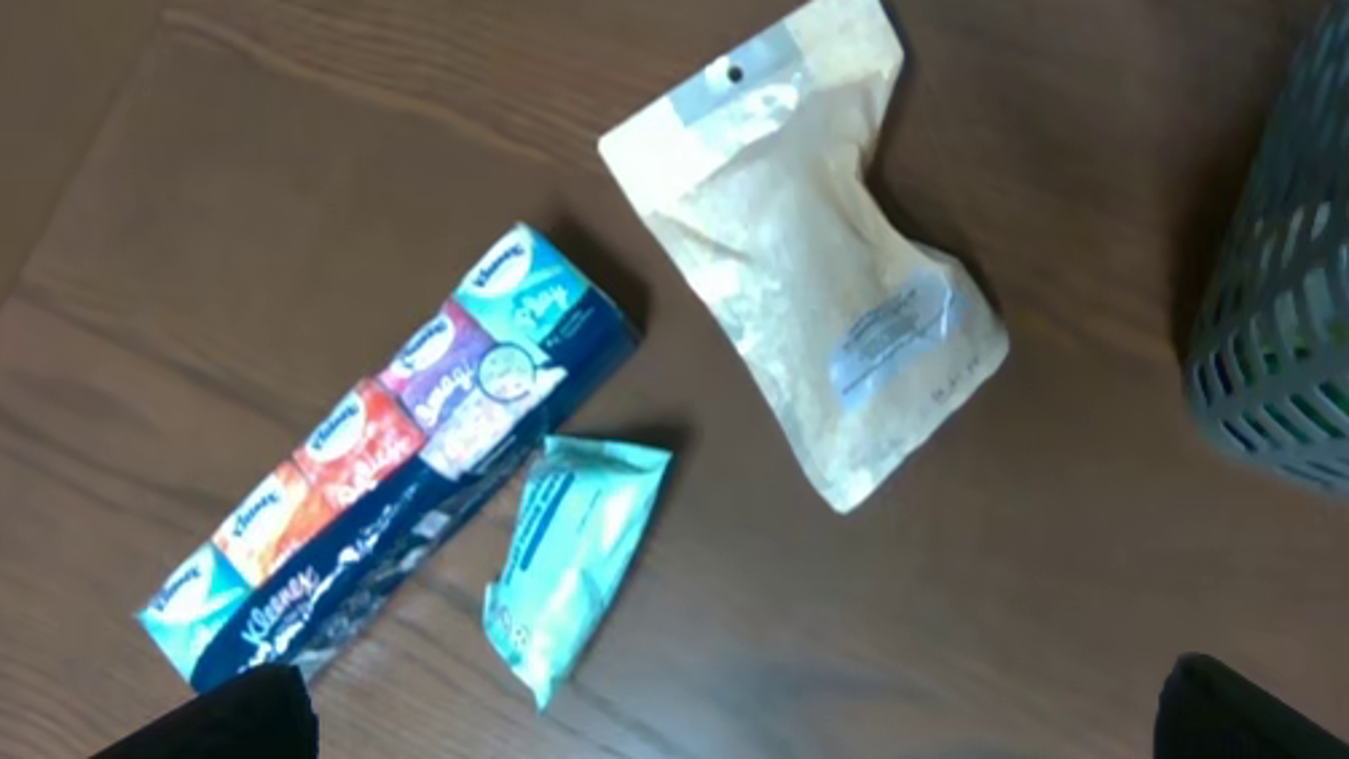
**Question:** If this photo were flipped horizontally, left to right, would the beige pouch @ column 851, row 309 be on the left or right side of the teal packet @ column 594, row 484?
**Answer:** Left

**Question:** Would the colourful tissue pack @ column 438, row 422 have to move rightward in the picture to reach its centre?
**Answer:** Yes

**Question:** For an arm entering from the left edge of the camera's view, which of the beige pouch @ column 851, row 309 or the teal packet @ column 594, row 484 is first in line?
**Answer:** The teal packet

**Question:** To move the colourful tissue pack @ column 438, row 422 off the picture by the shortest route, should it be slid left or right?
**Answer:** Left

